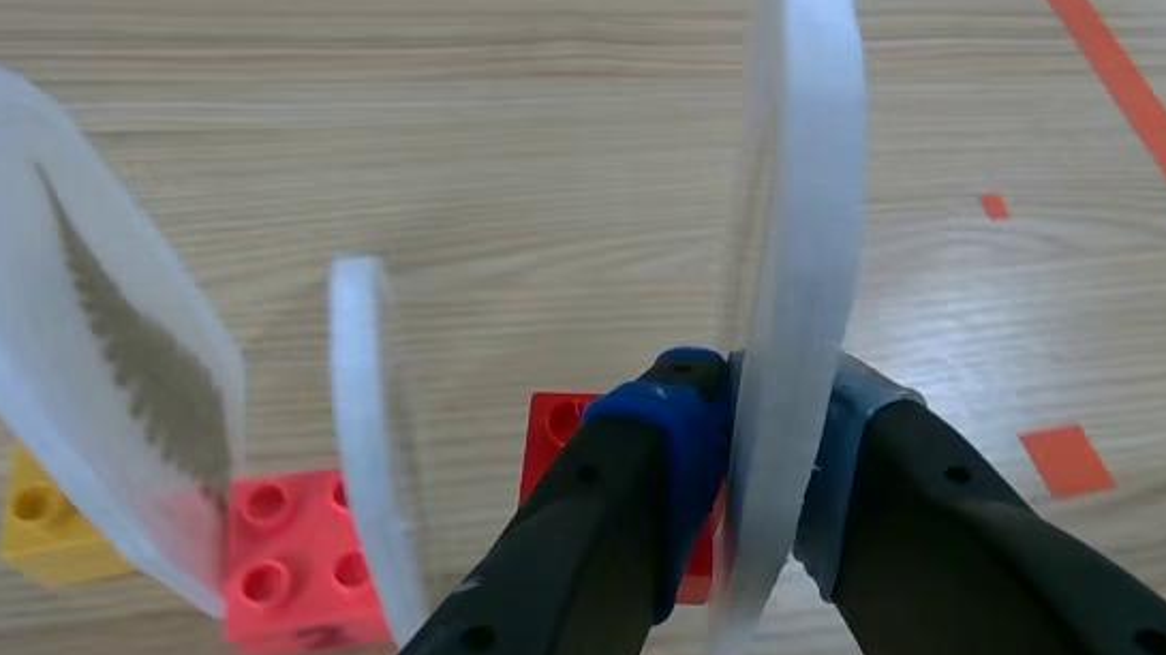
> Say the depth of the yellow block at <52, 529>.
15.9 cm.
> How much length does the red block at <279, 566> have?
3.4 cm.
> Which is the far one, the red block at <279, 566> or the white leaf card?
The red block.
> I'd like to know the distance between the red block at <279, 566> and the yellow block at <52, 529>.
4.5 cm.
